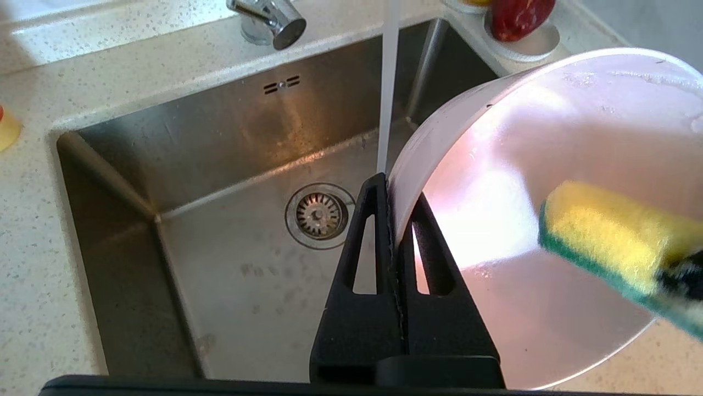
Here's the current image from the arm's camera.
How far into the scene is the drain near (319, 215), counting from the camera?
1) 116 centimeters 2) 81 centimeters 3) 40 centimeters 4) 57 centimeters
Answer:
4
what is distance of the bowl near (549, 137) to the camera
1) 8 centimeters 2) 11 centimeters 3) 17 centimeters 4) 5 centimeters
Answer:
3
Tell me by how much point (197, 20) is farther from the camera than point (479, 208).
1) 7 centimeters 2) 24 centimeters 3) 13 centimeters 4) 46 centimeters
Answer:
2
